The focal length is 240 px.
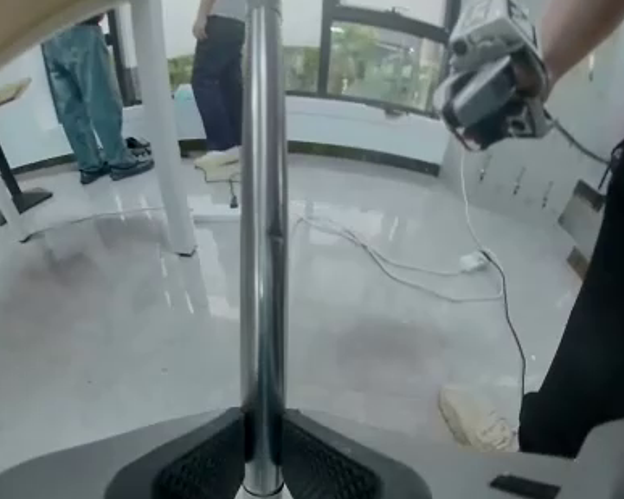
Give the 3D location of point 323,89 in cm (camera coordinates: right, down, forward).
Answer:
(9.6, -91.0, 133.3)

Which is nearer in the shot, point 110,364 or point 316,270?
point 110,364

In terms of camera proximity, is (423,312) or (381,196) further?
(381,196)

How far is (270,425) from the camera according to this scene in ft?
0.285

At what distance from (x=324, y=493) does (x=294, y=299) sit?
32.8 centimetres

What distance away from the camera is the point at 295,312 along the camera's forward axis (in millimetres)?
371

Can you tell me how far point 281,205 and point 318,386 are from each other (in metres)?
0.254

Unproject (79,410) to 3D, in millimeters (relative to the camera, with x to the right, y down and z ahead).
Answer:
(-280, 193, 169)

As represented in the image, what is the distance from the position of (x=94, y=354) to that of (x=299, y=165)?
0.884 metres

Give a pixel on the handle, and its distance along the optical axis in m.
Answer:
(258, 207), 0.101 m

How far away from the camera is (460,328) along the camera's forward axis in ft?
1.247

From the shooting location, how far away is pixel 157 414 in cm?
19.9

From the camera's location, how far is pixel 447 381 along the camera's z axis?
0.296 metres

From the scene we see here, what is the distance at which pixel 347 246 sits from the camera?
530 mm

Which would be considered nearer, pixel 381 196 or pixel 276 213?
pixel 276 213

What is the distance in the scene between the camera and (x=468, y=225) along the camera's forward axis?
2.226 ft

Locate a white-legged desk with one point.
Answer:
(158, 126)

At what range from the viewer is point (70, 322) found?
0.267 m

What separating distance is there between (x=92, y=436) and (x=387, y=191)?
0.897 m
